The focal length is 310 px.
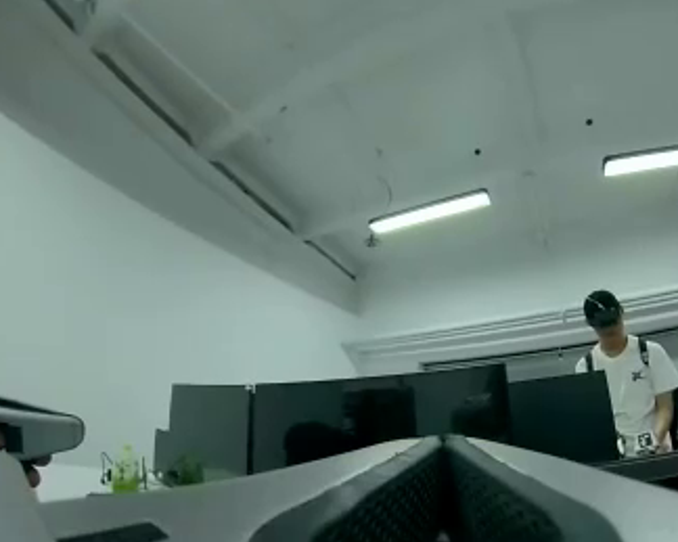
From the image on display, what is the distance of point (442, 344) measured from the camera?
3702 millimetres

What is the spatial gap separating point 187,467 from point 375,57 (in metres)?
2.532

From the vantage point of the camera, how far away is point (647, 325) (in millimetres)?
2259

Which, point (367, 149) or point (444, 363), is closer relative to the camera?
point (367, 149)

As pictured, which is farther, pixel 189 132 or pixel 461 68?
pixel 189 132

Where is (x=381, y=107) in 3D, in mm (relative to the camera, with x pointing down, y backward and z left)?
(-1422, -2603, -308)

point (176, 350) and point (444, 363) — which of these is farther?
point (444, 363)

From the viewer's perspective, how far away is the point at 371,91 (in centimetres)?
248.3

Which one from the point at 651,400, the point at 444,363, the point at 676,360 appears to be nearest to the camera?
the point at 651,400

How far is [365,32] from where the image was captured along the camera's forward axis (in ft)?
6.611

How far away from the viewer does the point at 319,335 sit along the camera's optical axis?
158.42 inches

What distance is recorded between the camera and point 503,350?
3.319 meters

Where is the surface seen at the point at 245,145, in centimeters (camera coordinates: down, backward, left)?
(-126.8, -327.7, 99.5)

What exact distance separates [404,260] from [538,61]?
10.210ft

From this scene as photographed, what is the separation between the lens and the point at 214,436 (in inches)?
36.05

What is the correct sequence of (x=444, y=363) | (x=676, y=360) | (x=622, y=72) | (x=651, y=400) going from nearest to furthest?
(x=651, y=400), (x=622, y=72), (x=676, y=360), (x=444, y=363)

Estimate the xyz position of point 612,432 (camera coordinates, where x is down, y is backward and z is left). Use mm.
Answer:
(402, -515, -626)

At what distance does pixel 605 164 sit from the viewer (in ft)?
5.873

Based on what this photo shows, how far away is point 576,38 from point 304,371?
408.3 cm

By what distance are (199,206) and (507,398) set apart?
3.277 meters

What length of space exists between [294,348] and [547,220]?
10.856 feet

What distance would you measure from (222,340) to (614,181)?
13.793 feet

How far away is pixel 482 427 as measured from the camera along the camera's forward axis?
0.423 meters
